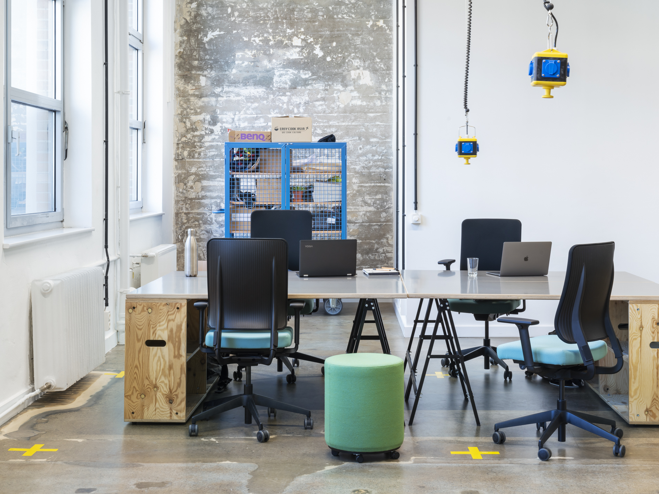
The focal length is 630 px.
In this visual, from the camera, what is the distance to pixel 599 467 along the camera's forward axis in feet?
9.70

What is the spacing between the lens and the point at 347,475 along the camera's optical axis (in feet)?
9.45

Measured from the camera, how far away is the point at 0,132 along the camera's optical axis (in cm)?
347

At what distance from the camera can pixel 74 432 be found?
3433 mm

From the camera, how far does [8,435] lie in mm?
3357

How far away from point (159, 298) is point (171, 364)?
378mm

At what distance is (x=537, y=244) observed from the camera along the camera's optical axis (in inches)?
163

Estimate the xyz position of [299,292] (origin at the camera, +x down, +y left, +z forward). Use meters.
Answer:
(0.26, 0.17, 3.51)

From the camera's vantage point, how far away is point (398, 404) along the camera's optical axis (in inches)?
120

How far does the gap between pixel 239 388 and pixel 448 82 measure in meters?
3.28

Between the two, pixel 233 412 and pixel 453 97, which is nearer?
pixel 233 412

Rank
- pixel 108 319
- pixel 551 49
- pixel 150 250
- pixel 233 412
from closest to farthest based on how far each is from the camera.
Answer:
pixel 551 49
pixel 233 412
pixel 108 319
pixel 150 250

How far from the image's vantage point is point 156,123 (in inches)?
275

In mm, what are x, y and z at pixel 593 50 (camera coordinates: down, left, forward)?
(-1763, -2365, 5585)

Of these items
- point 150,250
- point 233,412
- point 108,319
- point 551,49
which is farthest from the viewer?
point 150,250

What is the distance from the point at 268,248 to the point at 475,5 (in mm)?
3612

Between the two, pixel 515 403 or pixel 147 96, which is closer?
pixel 515 403

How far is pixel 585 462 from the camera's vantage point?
9.93ft

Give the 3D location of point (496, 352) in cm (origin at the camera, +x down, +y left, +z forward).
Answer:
(69, -109, 410)

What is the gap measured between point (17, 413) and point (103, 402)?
48cm

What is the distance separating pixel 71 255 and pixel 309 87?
3737 mm

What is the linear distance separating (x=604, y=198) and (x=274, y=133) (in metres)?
3.34
